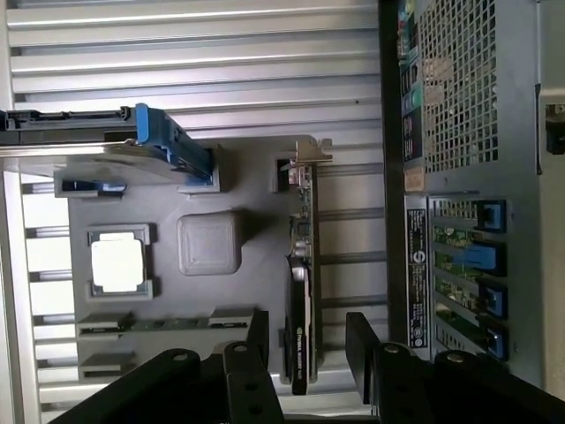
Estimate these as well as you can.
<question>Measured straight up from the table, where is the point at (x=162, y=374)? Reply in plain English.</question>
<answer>Relative to the table, the height of the point at (x=162, y=374) is 21.6 cm.</answer>
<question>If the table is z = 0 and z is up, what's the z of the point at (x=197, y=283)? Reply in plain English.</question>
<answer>Relative to the table, the height of the point at (x=197, y=283) is 0.0 cm.</answer>
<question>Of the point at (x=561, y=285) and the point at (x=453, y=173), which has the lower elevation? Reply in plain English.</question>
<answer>The one that's lower is the point at (x=453, y=173).</answer>
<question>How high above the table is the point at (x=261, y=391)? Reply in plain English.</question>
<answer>Relative to the table, the height of the point at (x=261, y=391) is 22.4 cm.</answer>
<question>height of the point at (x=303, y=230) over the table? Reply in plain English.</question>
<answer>Relative to the table, the height of the point at (x=303, y=230) is 7.0 cm.</answer>
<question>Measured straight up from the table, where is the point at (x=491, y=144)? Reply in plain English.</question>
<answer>The point at (x=491, y=144) is 13.7 cm above the table.</answer>
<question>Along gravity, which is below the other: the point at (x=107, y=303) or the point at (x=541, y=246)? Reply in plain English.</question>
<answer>The one that's lower is the point at (x=107, y=303).</answer>
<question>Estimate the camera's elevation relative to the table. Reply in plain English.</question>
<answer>The camera is 30.4 cm above the table.</answer>
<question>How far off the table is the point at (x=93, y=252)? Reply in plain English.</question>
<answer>Relative to the table, the height of the point at (x=93, y=252) is 1.6 cm.</answer>
